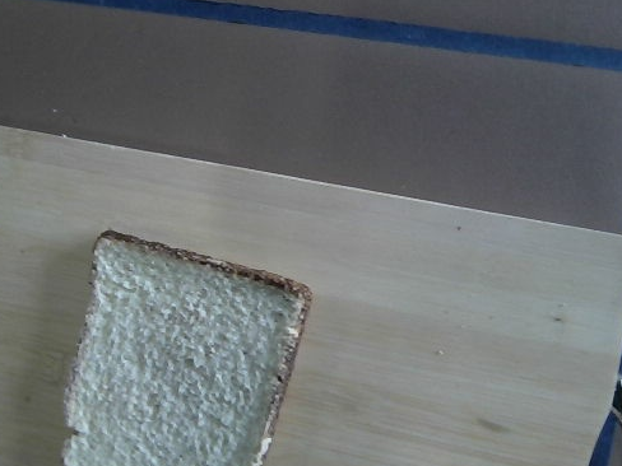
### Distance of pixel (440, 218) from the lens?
Roughly 29.0 cm.

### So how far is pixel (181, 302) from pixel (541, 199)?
Roughly 18.7 cm.

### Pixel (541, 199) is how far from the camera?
Roughly 29.5 cm.

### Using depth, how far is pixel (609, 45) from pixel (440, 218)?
Roughly 11.8 cm.

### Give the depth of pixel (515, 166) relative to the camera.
Roughly 29.7 cm.

